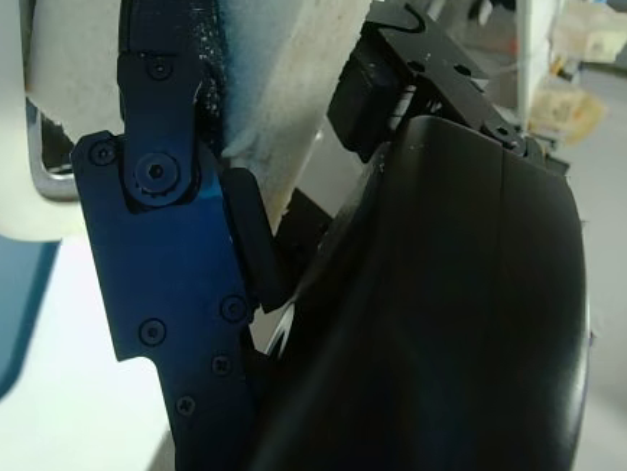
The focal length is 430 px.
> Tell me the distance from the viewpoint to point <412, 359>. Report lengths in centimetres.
5.6 centimetres
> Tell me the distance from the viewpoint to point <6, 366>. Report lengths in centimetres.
36.4 centimetres
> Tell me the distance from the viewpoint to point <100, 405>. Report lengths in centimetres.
49.1 centimetres
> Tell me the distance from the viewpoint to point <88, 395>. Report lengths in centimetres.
46.9 centimetres
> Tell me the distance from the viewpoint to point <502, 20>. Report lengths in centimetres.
282.7 centimetres
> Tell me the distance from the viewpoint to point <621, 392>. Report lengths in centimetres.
380.5 centimetres
